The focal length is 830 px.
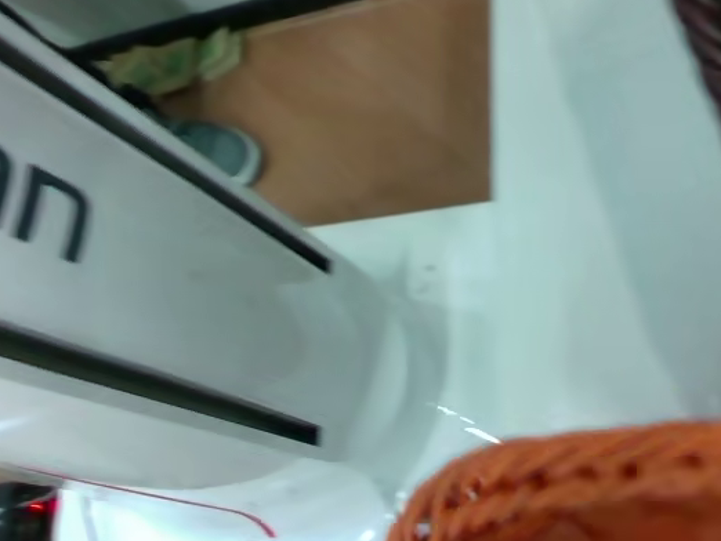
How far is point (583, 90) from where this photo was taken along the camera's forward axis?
12.22 inches

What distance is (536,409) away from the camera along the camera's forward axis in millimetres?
277

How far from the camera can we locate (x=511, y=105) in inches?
12.73

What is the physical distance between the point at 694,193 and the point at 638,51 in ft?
0.20

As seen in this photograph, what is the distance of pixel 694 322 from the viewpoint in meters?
0.26

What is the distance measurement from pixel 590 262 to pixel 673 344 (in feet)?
0.13

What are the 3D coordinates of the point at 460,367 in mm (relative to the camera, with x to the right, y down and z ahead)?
(37, 36, 308)

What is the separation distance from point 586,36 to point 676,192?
7.6 cm

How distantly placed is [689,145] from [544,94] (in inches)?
2.32

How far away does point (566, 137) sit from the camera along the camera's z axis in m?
0.31

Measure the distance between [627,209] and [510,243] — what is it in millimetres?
43

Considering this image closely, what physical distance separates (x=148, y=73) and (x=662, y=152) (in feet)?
2.25

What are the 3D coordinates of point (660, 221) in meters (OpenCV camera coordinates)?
(0.101, -0.016, 0.280)

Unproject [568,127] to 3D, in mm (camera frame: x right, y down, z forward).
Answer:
(77, -53, 308)

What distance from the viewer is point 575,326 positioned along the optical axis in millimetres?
281

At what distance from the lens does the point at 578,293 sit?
284 mm

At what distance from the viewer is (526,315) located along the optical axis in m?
0.29

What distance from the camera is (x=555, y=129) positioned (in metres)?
0.31
